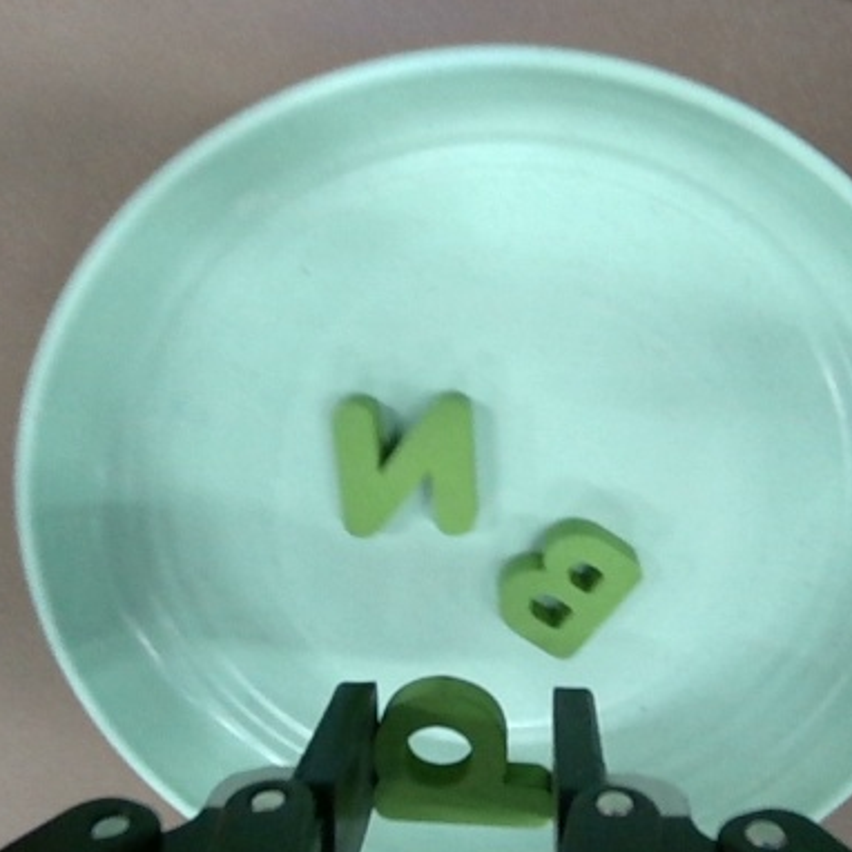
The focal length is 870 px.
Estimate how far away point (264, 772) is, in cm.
12.8
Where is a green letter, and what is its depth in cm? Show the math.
Position in the image: (384, 467)
Endpoints: (338, 466), (474, 463)
Size in pixels = sqrt((474 - 338)^2 + (466 - 463)^2) = 136 px
Physical size: about 2.9 cm
Distance = focal length * physical size / size in pixels = 870 * 2.9 / 136 = 18.6 cm
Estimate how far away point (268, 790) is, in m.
0.12
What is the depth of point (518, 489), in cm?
19.4
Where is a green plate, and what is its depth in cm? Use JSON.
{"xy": [705, 357], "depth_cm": 18.3}
